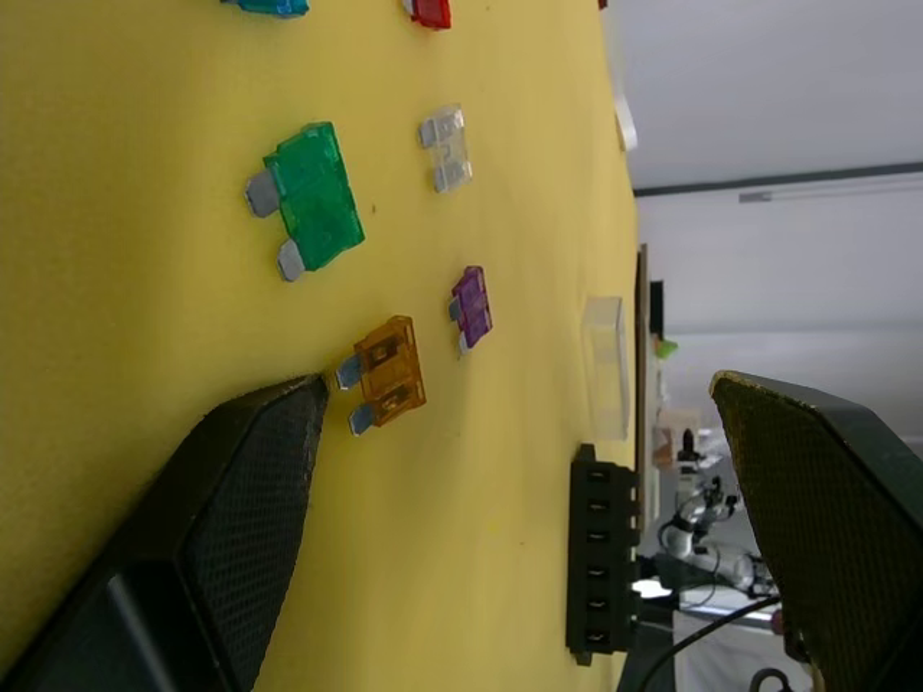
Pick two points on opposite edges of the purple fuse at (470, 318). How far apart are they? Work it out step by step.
Physical span ≈ 1.9 cm
Endpoints: (463, 274), (475, 343)
Apparent span = sqrt((475 - 463)^2 + (343 - 274)^2) = 70 px
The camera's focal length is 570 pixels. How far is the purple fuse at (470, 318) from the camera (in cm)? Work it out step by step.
Depth = focal length * physical span / apparent span = 570 * 1.9 / 70 = 15.5 cm
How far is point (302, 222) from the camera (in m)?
0.086
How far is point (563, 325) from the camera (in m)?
0.274
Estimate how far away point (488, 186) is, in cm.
17.7
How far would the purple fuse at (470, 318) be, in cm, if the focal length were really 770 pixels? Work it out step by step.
Depth = focal length * physical span / apparent span = 770 * 1.9 / 70 = 20.9 cm
